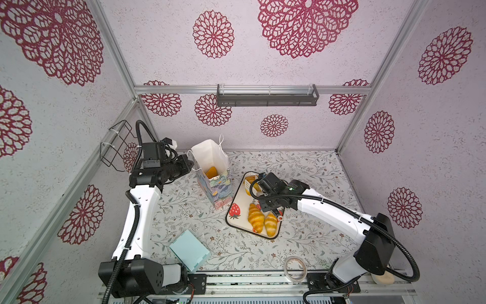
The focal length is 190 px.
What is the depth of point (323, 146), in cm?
127.4
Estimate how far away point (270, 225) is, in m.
0.885
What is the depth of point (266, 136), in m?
1.219
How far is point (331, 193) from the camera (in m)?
1.034
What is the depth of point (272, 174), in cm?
62.8
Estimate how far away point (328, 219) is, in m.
0.499
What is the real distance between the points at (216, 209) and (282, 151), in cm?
58.1
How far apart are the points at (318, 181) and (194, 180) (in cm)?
72.1
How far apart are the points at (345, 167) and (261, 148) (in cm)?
55.9
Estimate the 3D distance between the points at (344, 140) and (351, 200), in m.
0.406
